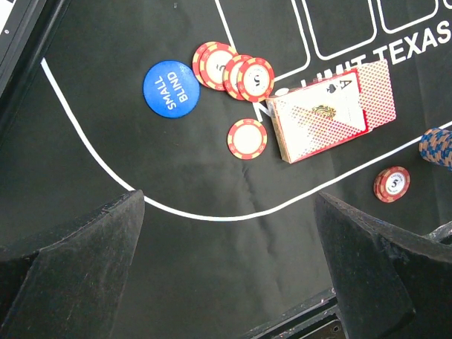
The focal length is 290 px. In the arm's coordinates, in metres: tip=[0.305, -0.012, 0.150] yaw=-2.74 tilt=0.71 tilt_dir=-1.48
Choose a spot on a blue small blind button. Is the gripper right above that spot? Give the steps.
Blue small blind button: pixel (171, 88)
Where the gripper would land: (194, 154)
Error right in the image ≈ -0.019 m
Error up in the image ≈ 0.060 m
Image right, in the arm's axes = (cos(yaw), sin(yaw)) = (cos(-2.74), sin(-2.74)) = (-0.920, -0.391)
Image up, in the arm's axes = (-sin(yaw), cos(yaw)) = (0.391, -0.920)
Move = error right × image right + error up × image up = -0.019 × (-0.920, -0.391) + 0.060 × (0.391, -0.920) = (0.041, -0.048) m
New position = tip + move = (0.305, -0.012) + (0.041, -0.048) = (0.346, -0.060) m
Distance to move = √(0.041² + (-0.048)²) = 0.063 m
Lined up (within 0.02 m)? 0.063 ≥ 0.02, so no
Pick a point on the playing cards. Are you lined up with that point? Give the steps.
Playing cards: pixel (327, 120)
Where the gripper would land: (194, 154)
Error right in the image ≈ 0.126 m
Error up in the image ≈ 0.032 m
Image right, in the arm's axes = (cos(yaw), sin(yaw)) = (cos(-2.74), sin(-2.74)) = (-0.920, -0.391)
Image up, in the arm's axes = (-sin(yaw), cos(yaw)) = (0.391, -0.920)
Move = error right × image right + error up × image up = 0.126 × (-0.920, -0.391) + 0.032 × (0.391, -0.920) = (-0.103, -0.079) m
New position = tip + move = (0.305, -0.012) + (-0.103, -0.079) = (0.202, -0.091) m
Distance to move = √((-0.103)² + (-0.079)²) = 0.130 m
Lined up (within 0.02 m)? 0.130 ≥ 0.02, so no
